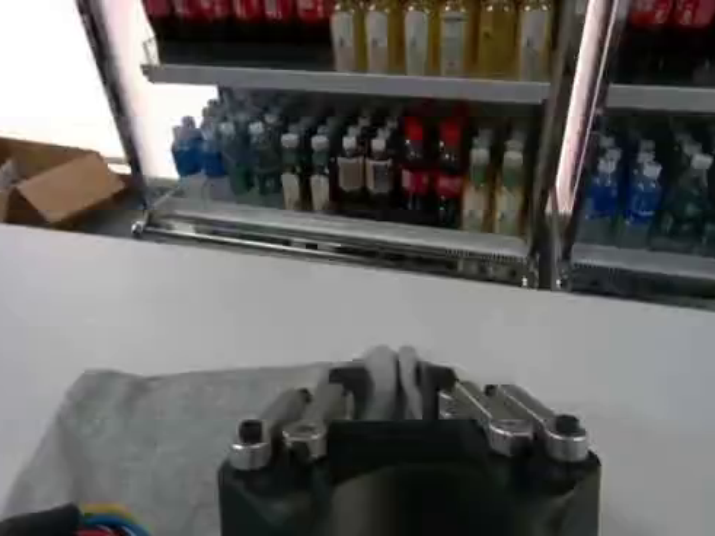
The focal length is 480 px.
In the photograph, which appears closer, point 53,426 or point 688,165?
point 53,426

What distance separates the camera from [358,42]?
95.7cm

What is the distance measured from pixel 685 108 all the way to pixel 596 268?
0.317 metres

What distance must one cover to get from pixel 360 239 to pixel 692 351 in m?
0.875

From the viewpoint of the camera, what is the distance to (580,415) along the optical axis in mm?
198

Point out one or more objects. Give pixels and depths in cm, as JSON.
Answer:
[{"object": "shirt", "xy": [128, 428], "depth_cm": 21.1}]

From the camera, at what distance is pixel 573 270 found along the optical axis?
37.09 inches

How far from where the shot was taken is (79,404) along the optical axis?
8.65 inches

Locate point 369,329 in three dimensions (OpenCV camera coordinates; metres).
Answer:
(0.006, 0.032, 0.250)

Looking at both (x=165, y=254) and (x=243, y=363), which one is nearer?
(x=243, y=363)

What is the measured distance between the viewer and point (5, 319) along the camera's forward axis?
270mm

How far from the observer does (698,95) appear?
2.569ft

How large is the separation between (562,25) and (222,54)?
2.271ft

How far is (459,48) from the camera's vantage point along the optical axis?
0.897m

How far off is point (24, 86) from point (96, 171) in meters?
0.540

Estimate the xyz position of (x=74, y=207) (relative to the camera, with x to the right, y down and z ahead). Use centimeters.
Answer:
(-106.3, -22.6, 186.4)

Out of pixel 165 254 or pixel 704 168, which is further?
pixel 704 168

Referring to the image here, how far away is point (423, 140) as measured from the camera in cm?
101.9
